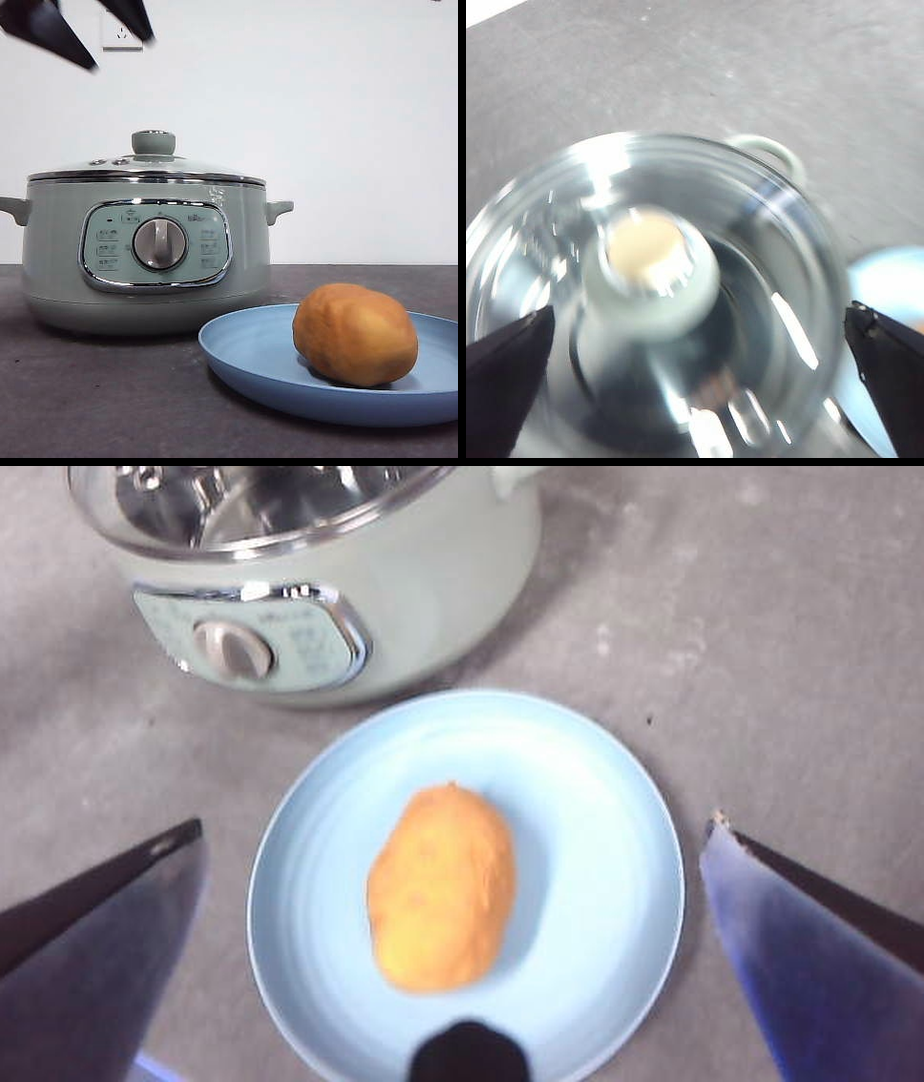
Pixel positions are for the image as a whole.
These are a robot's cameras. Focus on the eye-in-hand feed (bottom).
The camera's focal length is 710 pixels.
to reach the potato seen at column 441, row 883 the gripper should move how much each direction in its frame
I need it in cm. Use signs: + is right and up and forward.
[-0.6, -10.4, 13.1]
Which way and how far, on each of its three axes, should the hand travel to reach the steamer seen at column 416, row 563 (cm)? Count right and up and forward as positive.
[-2.0, 1.1, 22.9]
By how much, and which way, is the plate seen at column 603, row 830 off to the side of the gripper (cm)? Count right as positive.
7.1
remaining gripper advance to the plate seen at column 603, row 830 (cm)?
18.4
